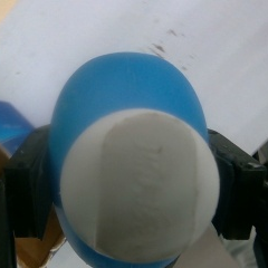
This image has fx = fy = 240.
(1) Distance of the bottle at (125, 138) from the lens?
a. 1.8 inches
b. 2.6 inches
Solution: b. 2.6 inches
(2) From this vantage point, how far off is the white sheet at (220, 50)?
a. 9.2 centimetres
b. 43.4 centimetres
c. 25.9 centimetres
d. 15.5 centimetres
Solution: b. 43.4 centimetres
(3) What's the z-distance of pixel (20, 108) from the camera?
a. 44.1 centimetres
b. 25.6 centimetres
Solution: a. 44.1 centimetres
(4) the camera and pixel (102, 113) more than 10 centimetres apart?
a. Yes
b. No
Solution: b. No
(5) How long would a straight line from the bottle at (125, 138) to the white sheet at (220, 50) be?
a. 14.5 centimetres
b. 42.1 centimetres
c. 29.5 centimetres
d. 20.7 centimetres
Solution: b. 42.1 centimetres
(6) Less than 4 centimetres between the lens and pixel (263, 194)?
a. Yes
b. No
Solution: b. No
